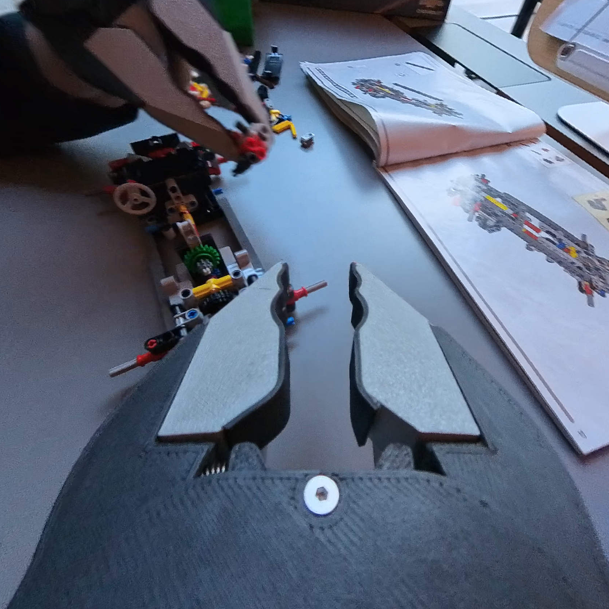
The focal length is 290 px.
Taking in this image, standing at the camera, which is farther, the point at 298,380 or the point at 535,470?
the point at 298,380

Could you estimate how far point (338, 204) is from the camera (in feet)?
0.849

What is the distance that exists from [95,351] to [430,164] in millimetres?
320

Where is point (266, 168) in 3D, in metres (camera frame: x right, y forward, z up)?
(-0.037, 0.291, 0.138)

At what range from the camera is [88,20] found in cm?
16.5

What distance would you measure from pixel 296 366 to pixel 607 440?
6.76 inches

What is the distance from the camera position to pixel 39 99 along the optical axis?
0.254 meters

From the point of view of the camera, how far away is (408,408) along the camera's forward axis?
6.8 cm

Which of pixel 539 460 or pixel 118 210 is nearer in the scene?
pixel 539 460

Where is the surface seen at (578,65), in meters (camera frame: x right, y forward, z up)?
(0.247, 0.241, 0.216)

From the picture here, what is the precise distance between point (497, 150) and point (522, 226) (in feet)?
0.370

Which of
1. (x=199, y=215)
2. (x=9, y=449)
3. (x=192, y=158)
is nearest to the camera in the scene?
(x=9, y=449)

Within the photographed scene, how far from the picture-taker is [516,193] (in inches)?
9.91

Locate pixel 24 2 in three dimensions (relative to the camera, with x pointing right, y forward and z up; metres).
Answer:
(-0.148, 0.158, 0.161)

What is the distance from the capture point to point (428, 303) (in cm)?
20.1

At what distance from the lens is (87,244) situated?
24.2cm

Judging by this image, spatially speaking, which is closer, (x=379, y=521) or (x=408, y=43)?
(x=379, y=521)

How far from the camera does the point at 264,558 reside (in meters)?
0.045

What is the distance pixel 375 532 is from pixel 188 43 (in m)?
0.240

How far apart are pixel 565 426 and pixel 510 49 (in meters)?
0.598

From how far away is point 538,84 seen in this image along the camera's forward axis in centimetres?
37.8

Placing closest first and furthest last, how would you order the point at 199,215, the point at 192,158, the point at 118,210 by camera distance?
the point at 192,158, the point at 199,215, the point at 118,210
